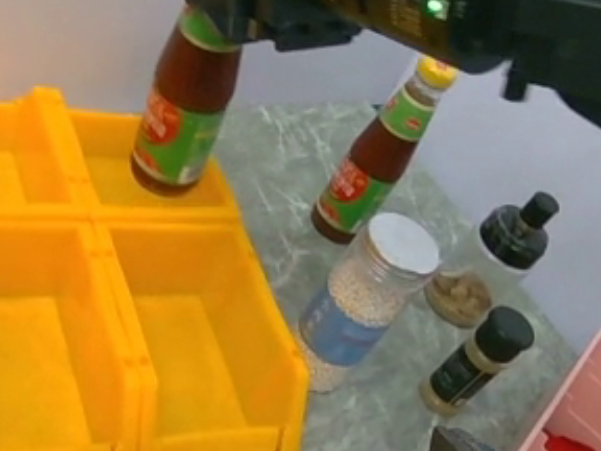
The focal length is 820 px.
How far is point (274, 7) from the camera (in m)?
0.390
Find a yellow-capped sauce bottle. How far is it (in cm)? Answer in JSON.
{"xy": [195, 86], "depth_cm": 50.1}
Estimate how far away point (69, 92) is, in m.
0.728
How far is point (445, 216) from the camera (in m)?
0.881
